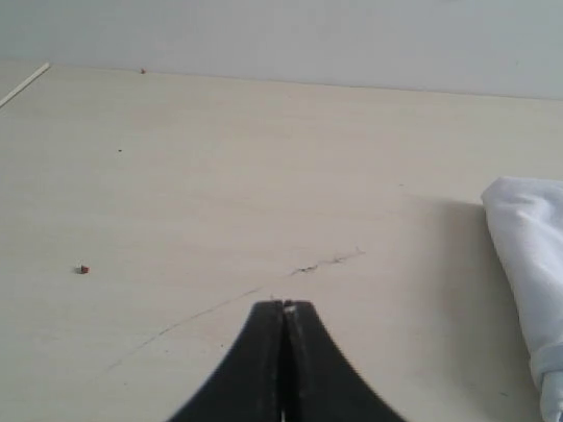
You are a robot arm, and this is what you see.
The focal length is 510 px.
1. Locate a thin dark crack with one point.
(309, 269)
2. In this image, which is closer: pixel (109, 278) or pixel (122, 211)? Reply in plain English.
That would be pixel (109, 278).
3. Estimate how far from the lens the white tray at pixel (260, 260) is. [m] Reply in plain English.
This photo doesn't show any white tray.
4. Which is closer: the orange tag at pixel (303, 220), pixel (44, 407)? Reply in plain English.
I don't see an orange tag.
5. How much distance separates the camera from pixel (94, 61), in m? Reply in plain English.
That's 0.69m.
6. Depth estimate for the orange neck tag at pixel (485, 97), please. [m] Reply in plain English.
I can't see the orange neck tag here.
